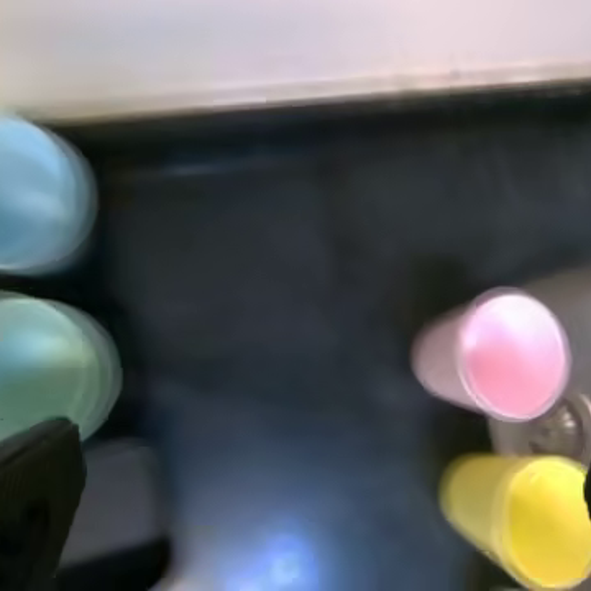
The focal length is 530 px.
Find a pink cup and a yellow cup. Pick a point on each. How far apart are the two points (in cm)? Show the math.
Pink cup: pixel (491, 350), depth ≈ 34.3 cm
Yellow cup: pixel (509, 498), depth ≈ 32.7 cm
Difference in the image plane ≈ 9.0 cm
Depth difference = 34.3 − 32.7 = 1.6 cm
Distance = √(difference in the image plane² + depth difference²) = √(9.0² + 1.6²) = 9.1 cm
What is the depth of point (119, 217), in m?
0.354
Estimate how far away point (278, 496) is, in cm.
35.4
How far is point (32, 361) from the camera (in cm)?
26.1
